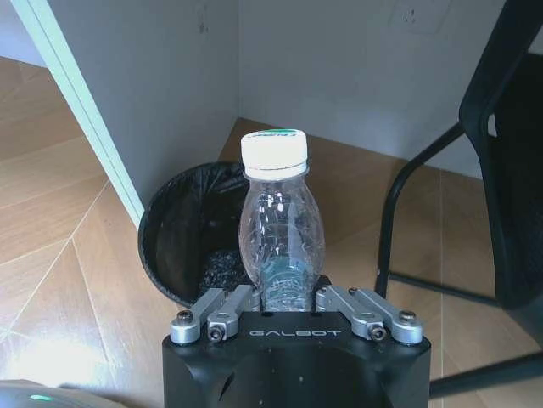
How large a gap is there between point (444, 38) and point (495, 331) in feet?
1.942

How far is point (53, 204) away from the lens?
2.547ft

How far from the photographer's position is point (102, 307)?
660 mm

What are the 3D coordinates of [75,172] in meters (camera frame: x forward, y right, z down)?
(0.828, -0.481, -0.087)

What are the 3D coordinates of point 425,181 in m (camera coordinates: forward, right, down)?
(0.867, 0.413, -0.066)

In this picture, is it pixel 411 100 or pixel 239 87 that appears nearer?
pixel 411 100

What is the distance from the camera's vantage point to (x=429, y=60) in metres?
0.668

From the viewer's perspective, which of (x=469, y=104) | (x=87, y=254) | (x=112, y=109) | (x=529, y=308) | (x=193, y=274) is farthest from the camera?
(x=87, y=254)

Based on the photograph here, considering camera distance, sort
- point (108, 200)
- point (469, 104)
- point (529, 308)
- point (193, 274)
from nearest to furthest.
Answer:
point (529, 308) → point (469, 104) → point (193, 274) → point (108, 200)

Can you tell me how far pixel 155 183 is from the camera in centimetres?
53.5

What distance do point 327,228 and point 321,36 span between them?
417 millimetres

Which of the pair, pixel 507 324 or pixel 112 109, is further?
pixel 507 324

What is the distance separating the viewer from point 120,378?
0.598m

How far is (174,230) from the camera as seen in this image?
548 mm

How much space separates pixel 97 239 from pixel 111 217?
5.9cm

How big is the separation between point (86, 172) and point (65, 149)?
10.7 cm

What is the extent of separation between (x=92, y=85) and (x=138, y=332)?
19.12 inches

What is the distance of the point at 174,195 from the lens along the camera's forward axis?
51.3 cm

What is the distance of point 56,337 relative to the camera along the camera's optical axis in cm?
62.6

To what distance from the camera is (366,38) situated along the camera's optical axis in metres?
0.669

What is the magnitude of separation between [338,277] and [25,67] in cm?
112.2

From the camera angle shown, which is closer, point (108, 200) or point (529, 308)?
point (529, 308)

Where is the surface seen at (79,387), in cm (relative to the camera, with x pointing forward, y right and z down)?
(58.5, -33.4, 32.0)
